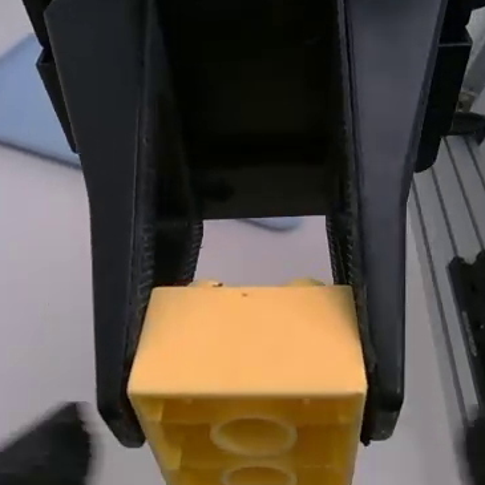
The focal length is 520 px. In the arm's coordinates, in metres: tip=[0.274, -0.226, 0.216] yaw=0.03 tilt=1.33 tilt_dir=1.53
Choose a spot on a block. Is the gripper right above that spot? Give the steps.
Block: pixel (255, 343)
Going straight down, the gripper lands at: (275, 432)
Offset right in the image ≈ -0.010 m
Offset up in the image ≈ -0.005 m (measured in the arm's xy plane; from this camera angle, the point appears above the landing spot)
Image right, in the arm's axes = (cos(yaw), sin(yaw)) = (cos(0.03), sin(0.03)) = (1.000, 0.030)
Image up, in the arm's axes = (-sin(yaw), cos(yaw)) = (-0.030, 1.000)
Move = offset right × image right + offset up × image up = -0.010 × (1.000, 0.030) + (-0.005) × (-0.030, 1.000) = (-0.010, -0.005) m
Goal = tip + move = (0.274, -0.226) + (-0.010, -0.005) = (0.264, -0.231) m
Length of the move = √((-0.010)² + (-0.005)²) = 0.011 m
Lined up (within 0.02 m)? 0.011 < 0.02, so yes
